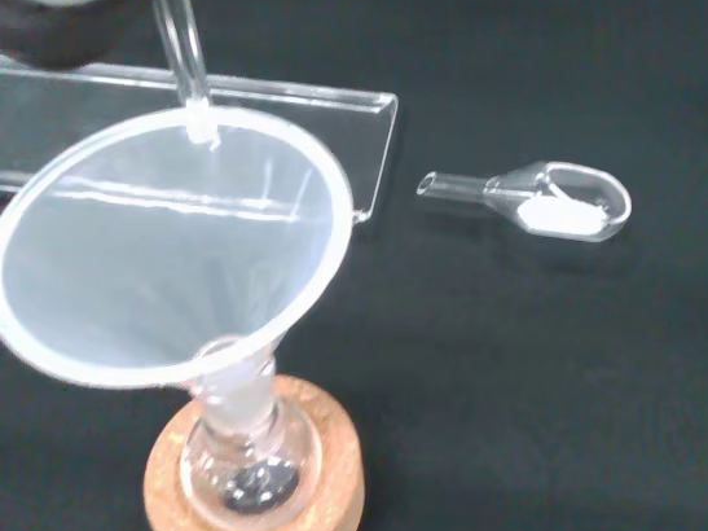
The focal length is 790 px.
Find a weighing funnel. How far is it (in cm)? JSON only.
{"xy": [558, 203], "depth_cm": 40.0}
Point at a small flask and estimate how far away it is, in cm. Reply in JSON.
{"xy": [242, 465], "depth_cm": 27.4}
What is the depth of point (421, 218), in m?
0.410
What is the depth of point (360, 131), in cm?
44.7
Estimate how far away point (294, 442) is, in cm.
28.7
